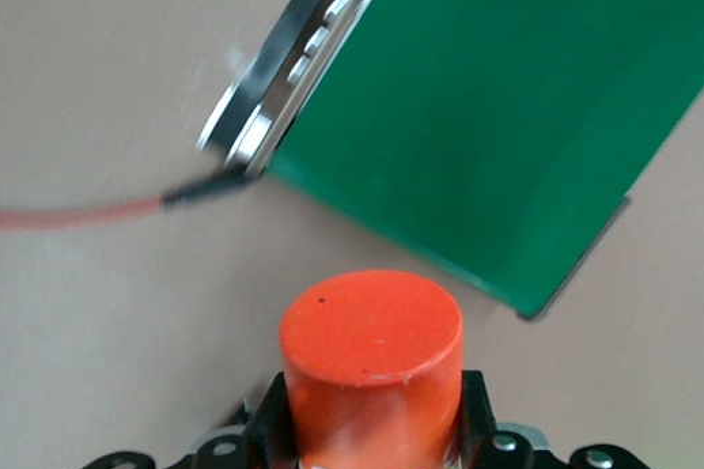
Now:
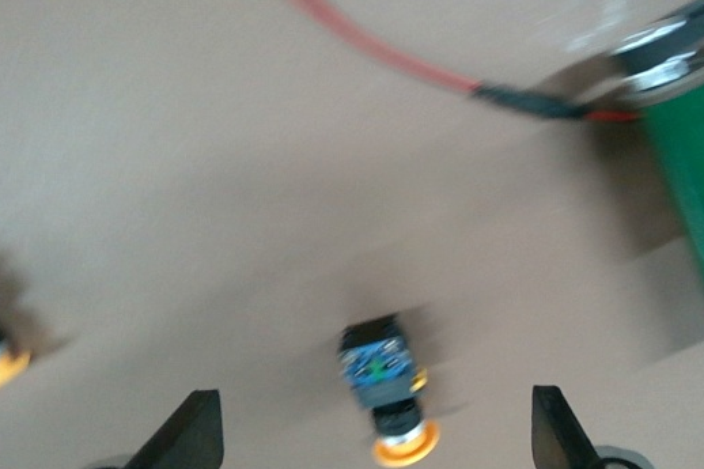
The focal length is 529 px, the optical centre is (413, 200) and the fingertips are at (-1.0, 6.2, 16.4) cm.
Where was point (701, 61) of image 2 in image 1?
[277, 105]
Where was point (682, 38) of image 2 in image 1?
[255, 89]
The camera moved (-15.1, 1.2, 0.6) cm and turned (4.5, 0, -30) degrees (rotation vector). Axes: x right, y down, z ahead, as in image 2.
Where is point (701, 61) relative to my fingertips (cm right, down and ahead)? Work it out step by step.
Same point in image 1: (277, 105)
Lens distortion: small
Corrected for the turn = (277, 105) rotated by (-4.5, 0, 30) degrees = (333, 91)
Parallax in x = 333 − 701 = -368 px
Pixels from centre = 333 − 413 = -80 px
Depth = (focal length × move right − pixels from centre × move ahead) ÷ parallax = (529 × (-15.1) − (-80) × 0.6) ÷ (-368) = (-7987.9 − (-48)) ÷ (-368) = -7939.9 ÷ (-368) = 21.6 cm
Right of the camera = (x − centre x) × depth ÷ focal length = (701 − 413) × 21.6 ÷ 529 = 11.8 cm
Down from the camera = (y − centre y) × depth ÷ focal length = (61 − 200) × 21.6 ÷ 529 = -5.7 cm
Offset = (right, down, depth) − fingertips = (11.8, -5.7, 21.6) − (-1.0, 6.2, 16.4) = (12.8, -11.9, 5.2) cm
Between the fingers? no
